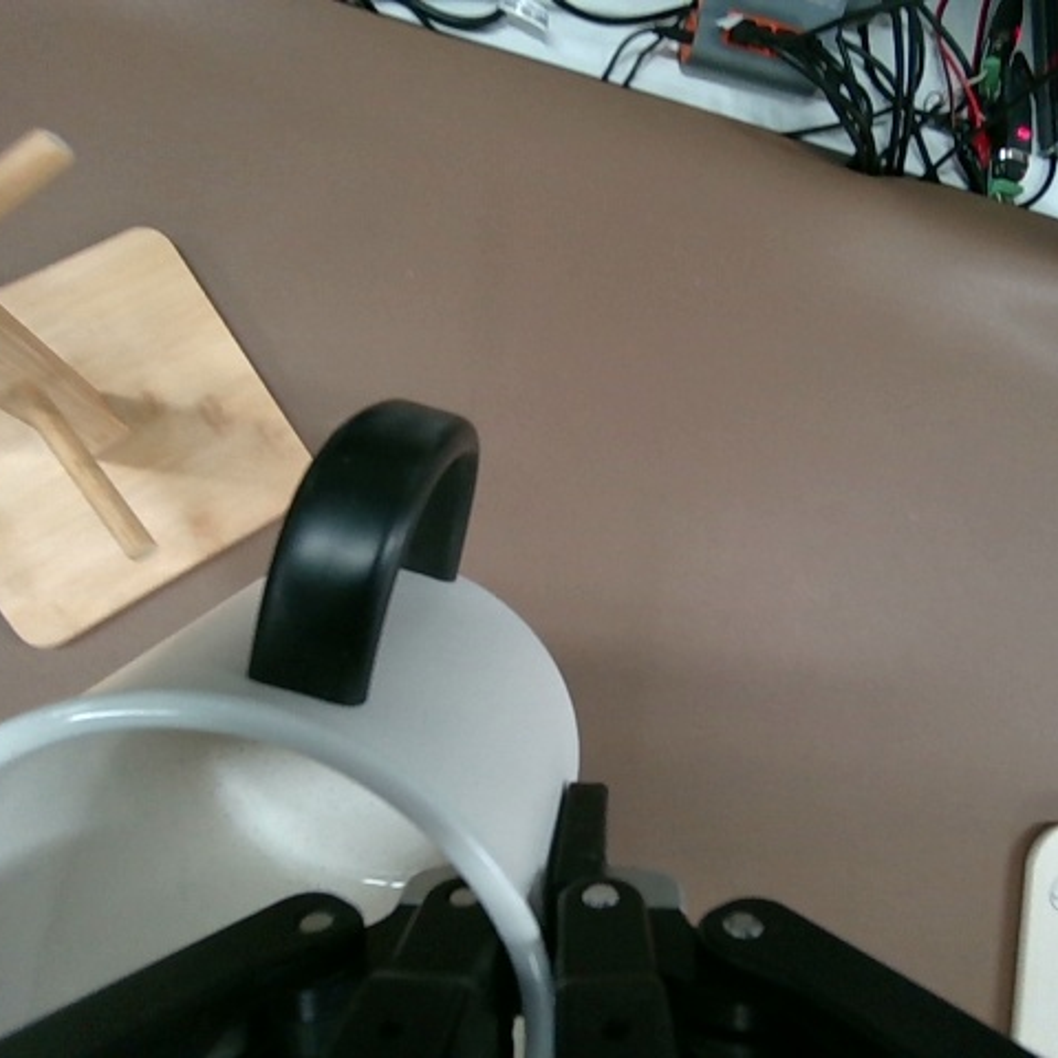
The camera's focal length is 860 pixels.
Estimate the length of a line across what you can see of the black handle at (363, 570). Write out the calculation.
Real size ~ 4.4 cm
Edges: (326, 700), (411, 404)
Apparent size = sqrt((411 - 326)**2 + (700 - 404)**2) = 308 px
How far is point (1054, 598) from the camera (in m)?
0.612
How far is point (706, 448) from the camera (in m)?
0.536
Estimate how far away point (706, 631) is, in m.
0.528
